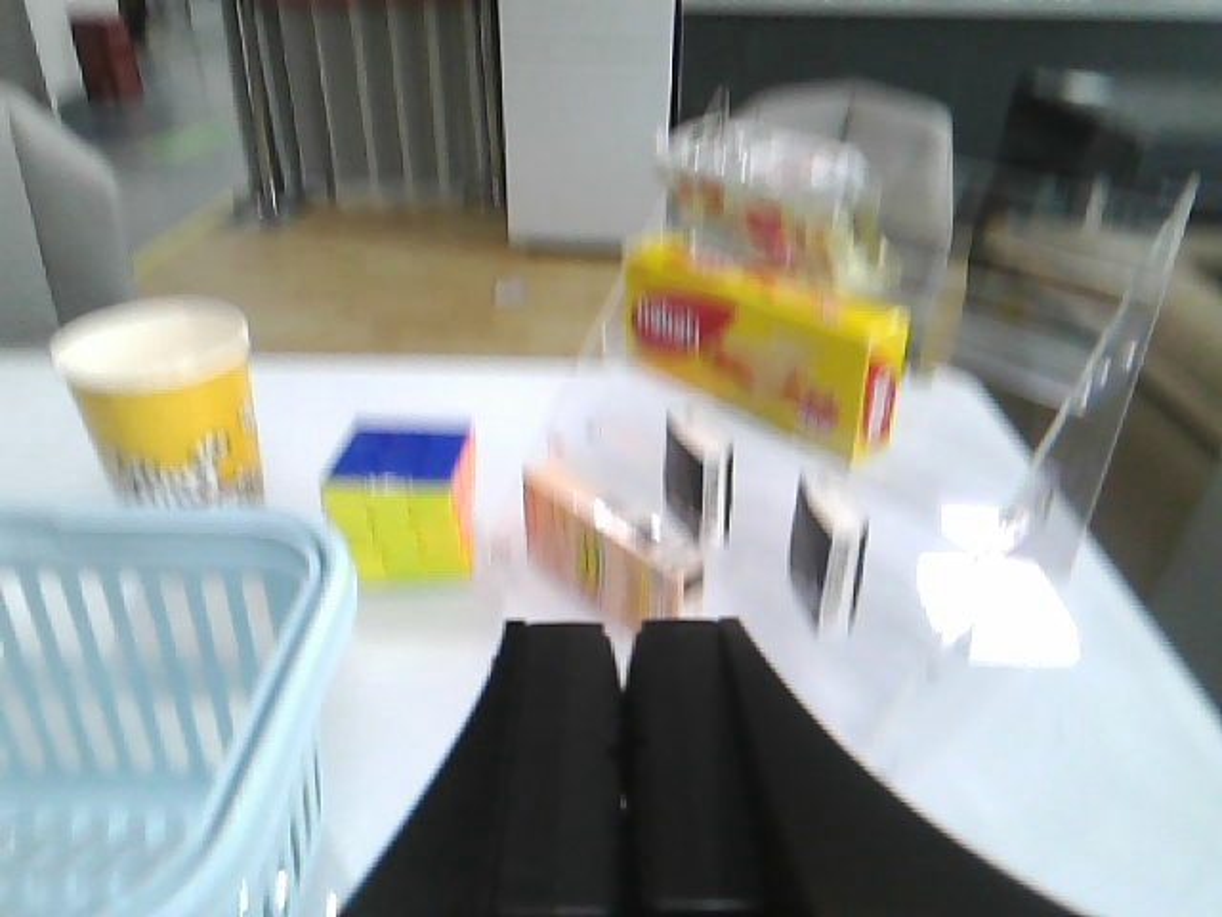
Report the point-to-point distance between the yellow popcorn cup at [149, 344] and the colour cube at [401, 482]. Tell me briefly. About 20.0 cm, straight-line.
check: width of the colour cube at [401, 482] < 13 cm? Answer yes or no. Yes.
